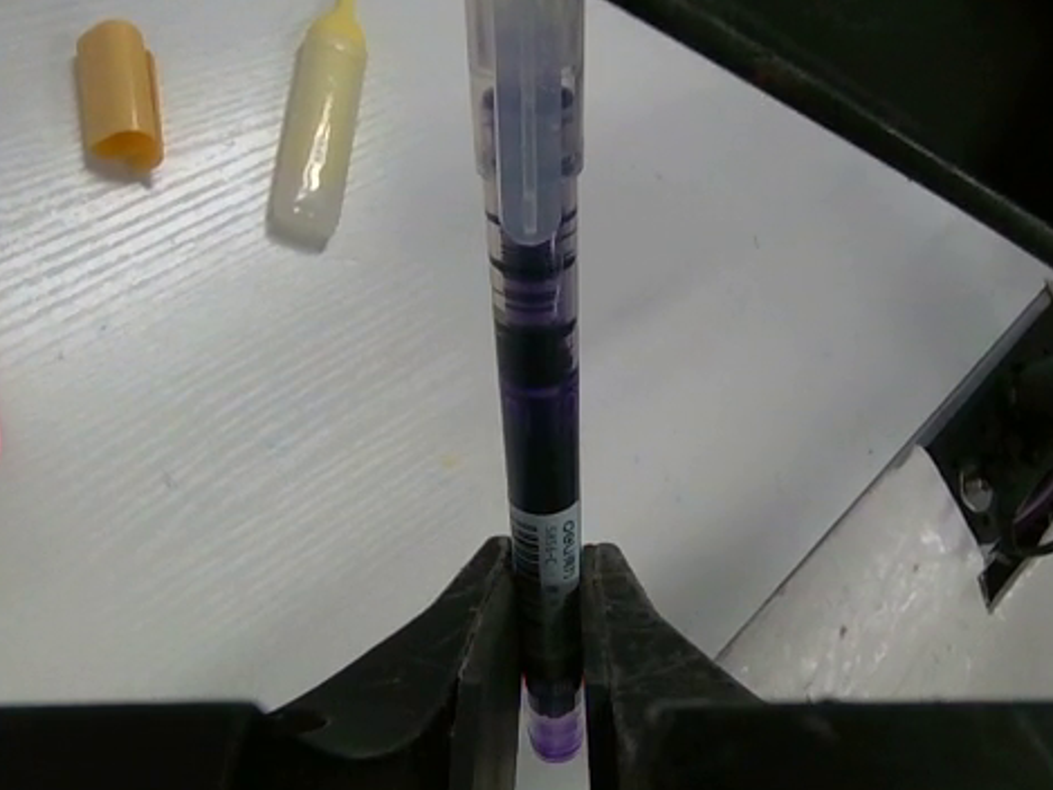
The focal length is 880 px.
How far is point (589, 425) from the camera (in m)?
0.381
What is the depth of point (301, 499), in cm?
30.8
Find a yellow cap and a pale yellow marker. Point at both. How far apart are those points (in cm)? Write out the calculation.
Yellow cap: at (115, 63), depth ≈ 27.9 cm
Pale yellow marker: at (319, 126), depth ≈ 32.4 cm
Gap across the image ≈ 5.3 cm
Depth gap = 32.4 − 27.9 = 4.5 cm
Straight-line distance = √(gap across the image² + depth gap²) = √(5.3² + 4.5²) = 7.0 cm
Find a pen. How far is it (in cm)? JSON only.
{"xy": [524, 7], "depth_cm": 8.3}
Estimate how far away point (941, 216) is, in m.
0.556
